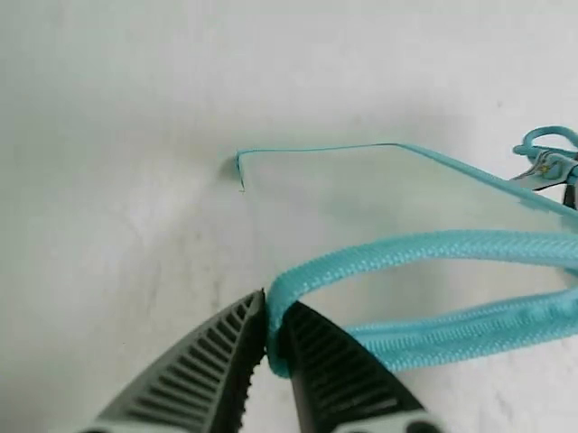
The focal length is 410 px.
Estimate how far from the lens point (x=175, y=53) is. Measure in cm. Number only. 32.0
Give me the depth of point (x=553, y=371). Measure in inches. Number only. 12.7
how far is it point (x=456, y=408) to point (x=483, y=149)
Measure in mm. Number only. 206
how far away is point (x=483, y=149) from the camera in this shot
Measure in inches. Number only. 13.4
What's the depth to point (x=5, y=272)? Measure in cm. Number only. 28.5
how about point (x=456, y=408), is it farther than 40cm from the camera no
